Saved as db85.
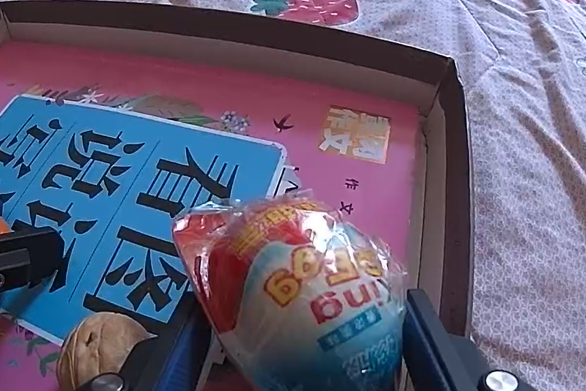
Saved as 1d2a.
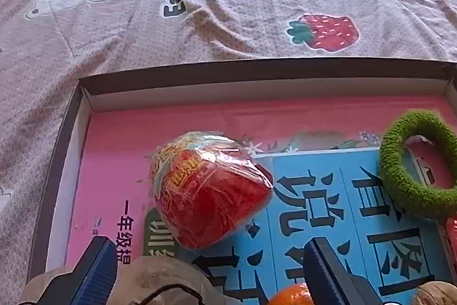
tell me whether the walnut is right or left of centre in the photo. right
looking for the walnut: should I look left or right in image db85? left
